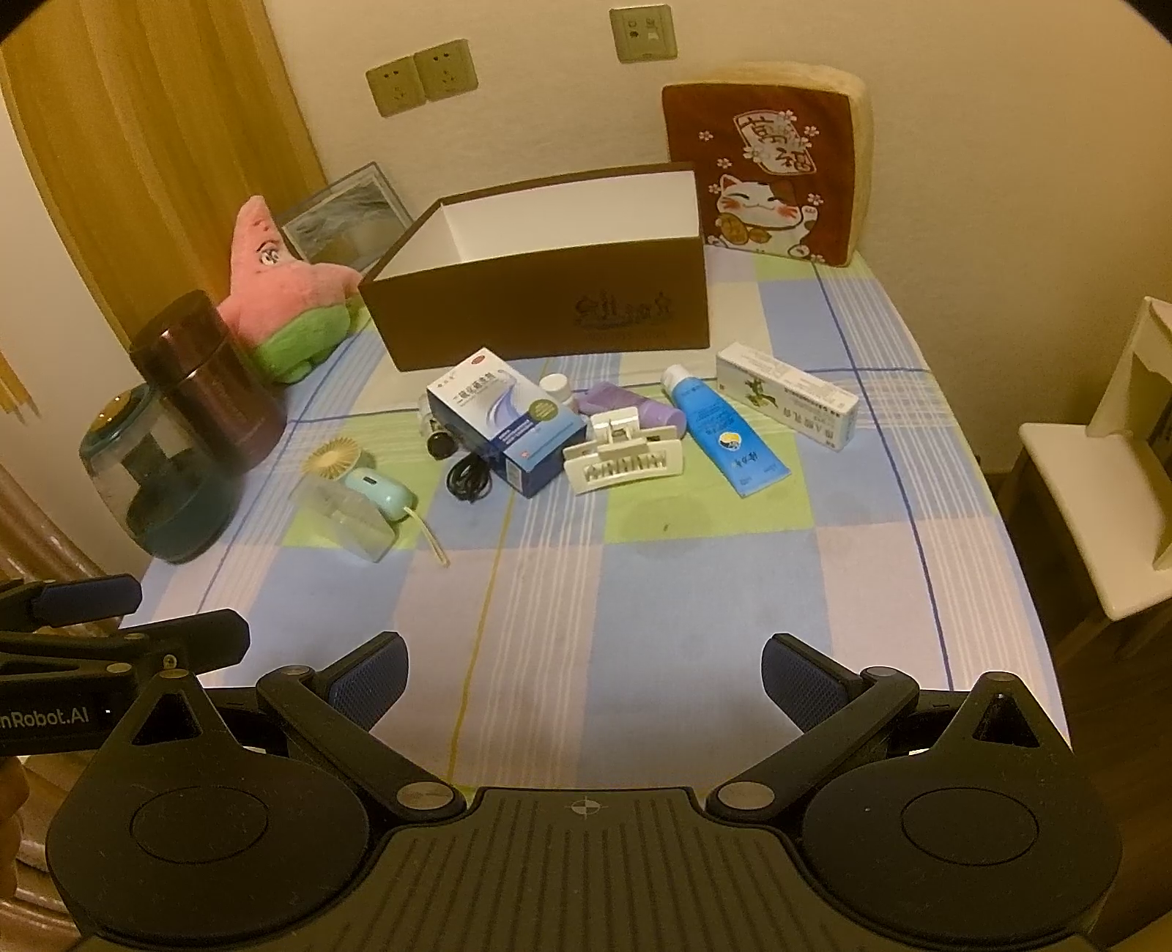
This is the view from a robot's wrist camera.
To grasp the blue-white box near <490, 408>, what opening width is needed?
Options: 114 mm | 282 mm | 72 mm | 179 mm
Answer: 72 mm
what depth is the brown box near <592, 262> at
Options: 168 mm | 274 mm | 725 mm | 446 mm
Answer: 446 mm
Along the viewing direction, how far away is the white comb-like clip?
Options: 589 mm | 392 mm
Answer: 392 mm
